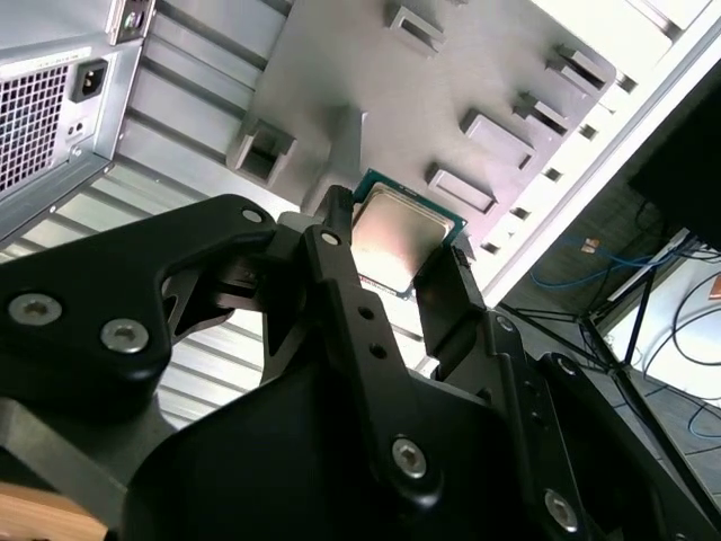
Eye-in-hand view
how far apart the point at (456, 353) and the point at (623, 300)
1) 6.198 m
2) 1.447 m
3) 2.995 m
2)
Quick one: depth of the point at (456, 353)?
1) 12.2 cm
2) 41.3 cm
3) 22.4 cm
1)
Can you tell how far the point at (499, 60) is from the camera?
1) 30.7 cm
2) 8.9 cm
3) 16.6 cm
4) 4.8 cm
1)
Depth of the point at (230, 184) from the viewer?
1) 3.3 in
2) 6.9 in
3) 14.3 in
3)
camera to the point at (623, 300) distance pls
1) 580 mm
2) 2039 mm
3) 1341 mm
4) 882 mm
3)
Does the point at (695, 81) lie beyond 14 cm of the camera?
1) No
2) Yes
2)
